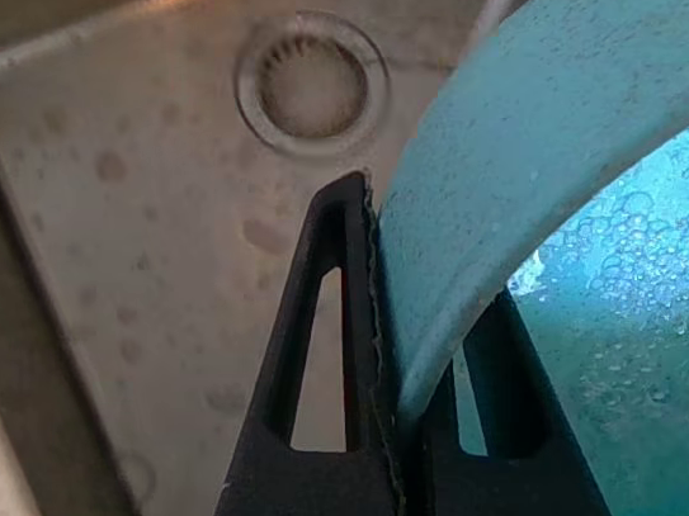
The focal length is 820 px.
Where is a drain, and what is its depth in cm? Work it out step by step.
Location: (310, 72)
Opposite edges: (235, 84), (386, 84)
Size in pixels = 386 - 235 = 151 px
Actual size ~ 11.4 cm
Depth = focal length * actual size / size in pixels = 820 * 11.4 / 151 = 61.9 cm
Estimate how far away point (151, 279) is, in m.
0.575
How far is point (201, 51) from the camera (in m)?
0.612
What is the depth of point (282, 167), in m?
0.602
